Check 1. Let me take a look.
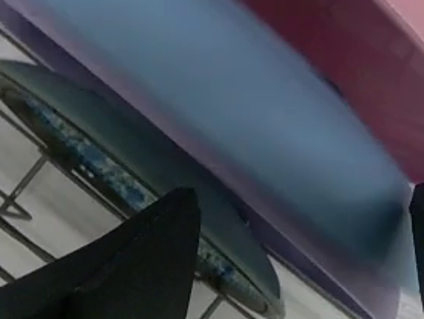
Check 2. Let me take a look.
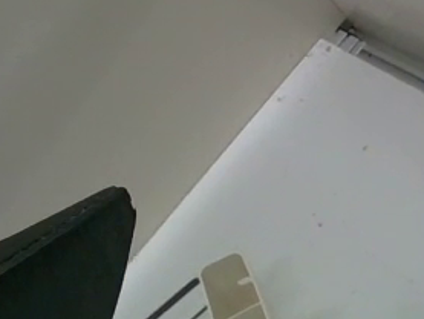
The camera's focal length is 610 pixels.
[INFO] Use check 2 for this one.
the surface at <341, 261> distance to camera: 64.9 cm
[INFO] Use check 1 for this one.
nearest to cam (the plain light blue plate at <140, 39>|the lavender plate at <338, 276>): the plain light blue plate
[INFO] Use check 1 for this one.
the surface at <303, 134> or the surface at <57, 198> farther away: the surface at <57, 198>
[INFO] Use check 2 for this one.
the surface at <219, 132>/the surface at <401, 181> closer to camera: the surface at <401, 181>
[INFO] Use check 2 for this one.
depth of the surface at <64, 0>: 72.9 cm
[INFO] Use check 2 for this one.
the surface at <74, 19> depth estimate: 74.2 cm
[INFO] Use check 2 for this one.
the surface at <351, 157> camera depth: 71.4 cm
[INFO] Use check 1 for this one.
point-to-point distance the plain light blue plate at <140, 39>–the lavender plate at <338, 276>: 6.9 cm
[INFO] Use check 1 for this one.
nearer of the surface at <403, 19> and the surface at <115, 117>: the surface at <403, 19>
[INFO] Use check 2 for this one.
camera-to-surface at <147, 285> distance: 85.5 cm
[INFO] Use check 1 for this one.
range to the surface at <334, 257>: 13.3 cm
